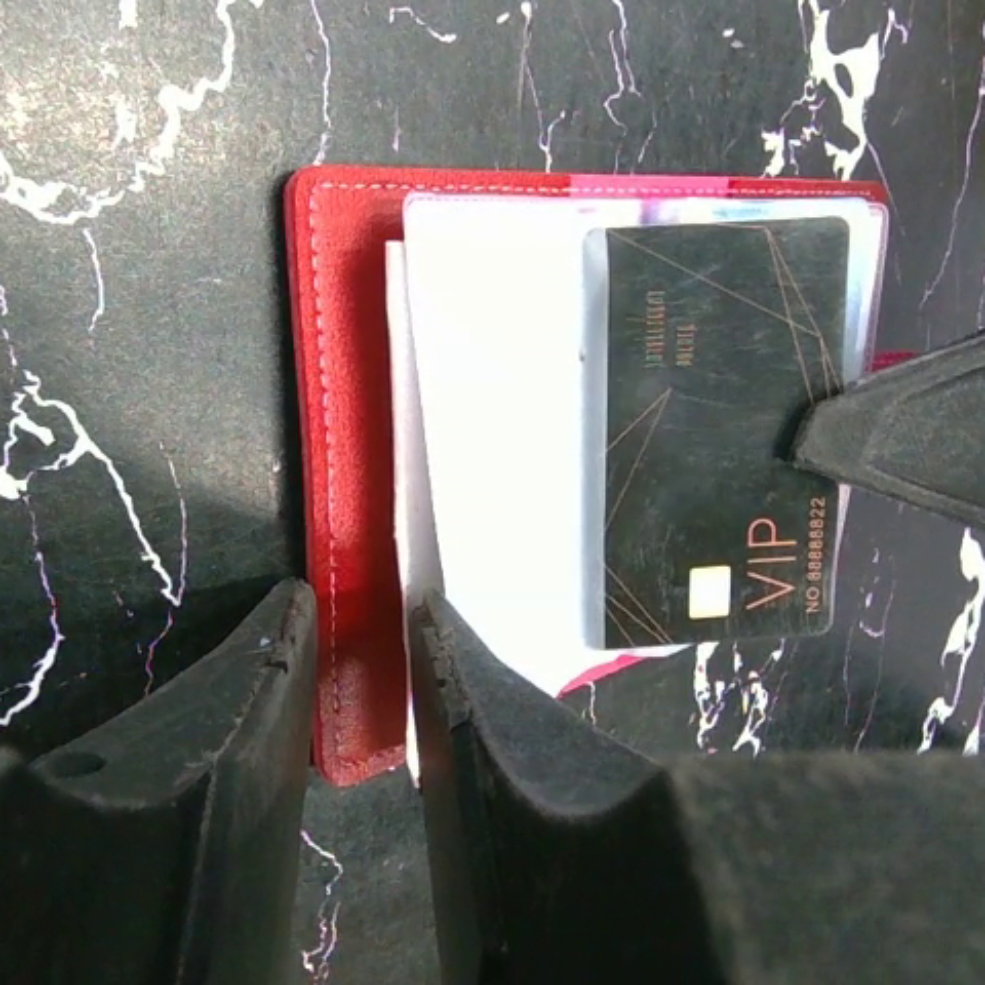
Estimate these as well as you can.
> So in this frame, is the dark credit card off to the right or the left of the gripper?
Right
> The dark credit card stays where it is. Does the red cover located at (341,200) need to be moved left or right to reach it?
Right
